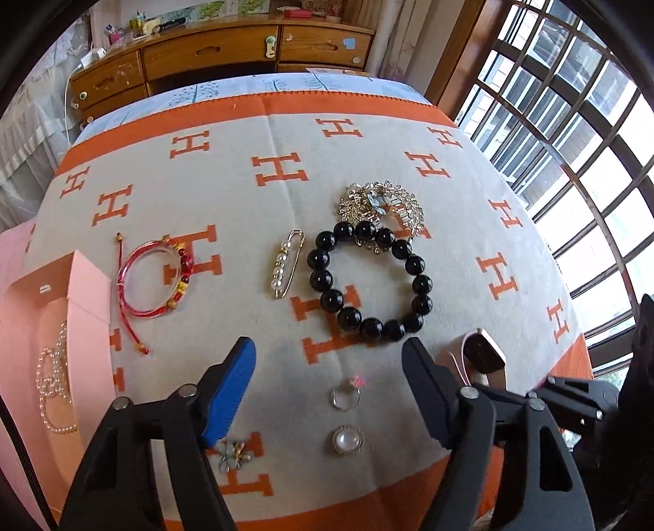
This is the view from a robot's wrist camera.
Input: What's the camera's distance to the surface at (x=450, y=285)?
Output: 0.190 m
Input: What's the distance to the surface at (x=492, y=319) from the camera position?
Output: 0.183 m
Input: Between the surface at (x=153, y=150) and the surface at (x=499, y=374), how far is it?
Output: 0.400 m
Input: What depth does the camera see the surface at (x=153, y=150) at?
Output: 0.210 m
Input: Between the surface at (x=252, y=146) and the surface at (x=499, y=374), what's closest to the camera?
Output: the surface at (x=499, y=374)
